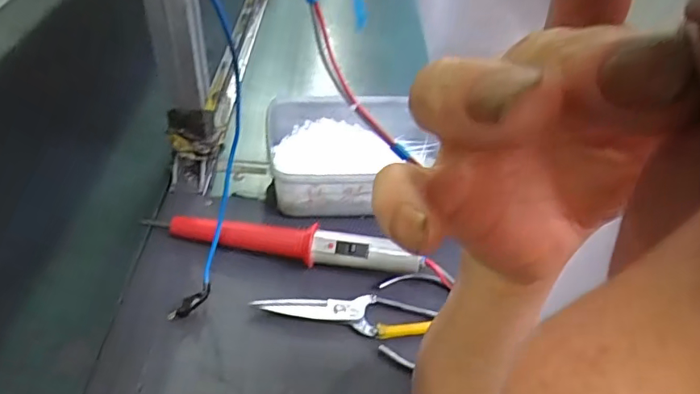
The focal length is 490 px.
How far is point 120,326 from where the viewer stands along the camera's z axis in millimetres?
433

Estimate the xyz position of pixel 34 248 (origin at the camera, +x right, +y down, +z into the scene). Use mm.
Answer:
(-304, 49, 476)

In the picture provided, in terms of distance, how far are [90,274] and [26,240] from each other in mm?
78

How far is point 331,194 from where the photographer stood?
1.689ft

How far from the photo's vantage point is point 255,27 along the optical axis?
853mm

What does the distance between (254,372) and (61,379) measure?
150 millimetres

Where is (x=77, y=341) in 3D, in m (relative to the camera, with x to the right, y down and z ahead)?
(-0.230, 0.122, 0.417)

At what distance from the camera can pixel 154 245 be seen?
494mm

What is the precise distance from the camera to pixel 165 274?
18.56 inches

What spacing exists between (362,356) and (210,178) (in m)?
0.284

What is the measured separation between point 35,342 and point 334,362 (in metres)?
0.251

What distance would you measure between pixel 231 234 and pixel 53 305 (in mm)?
166

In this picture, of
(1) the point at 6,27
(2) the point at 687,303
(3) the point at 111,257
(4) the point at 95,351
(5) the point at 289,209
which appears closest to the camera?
(2) the point at 687,303

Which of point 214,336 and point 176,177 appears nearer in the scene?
point 214,336

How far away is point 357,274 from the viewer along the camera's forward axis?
0.494 metres

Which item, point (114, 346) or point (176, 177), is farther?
point (176, 177)

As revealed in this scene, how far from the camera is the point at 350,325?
1.474ft

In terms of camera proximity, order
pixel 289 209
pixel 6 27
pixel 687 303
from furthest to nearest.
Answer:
pixel 6 27, pixel 289 209, pixel 687 303

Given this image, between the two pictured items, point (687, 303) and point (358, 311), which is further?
point (358, 311)

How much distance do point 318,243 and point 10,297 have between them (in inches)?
10.99

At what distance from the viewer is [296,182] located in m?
0.490

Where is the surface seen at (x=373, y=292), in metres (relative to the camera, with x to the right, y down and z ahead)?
(0.023, 0.093, 0.481)

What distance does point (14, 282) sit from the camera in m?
0.452
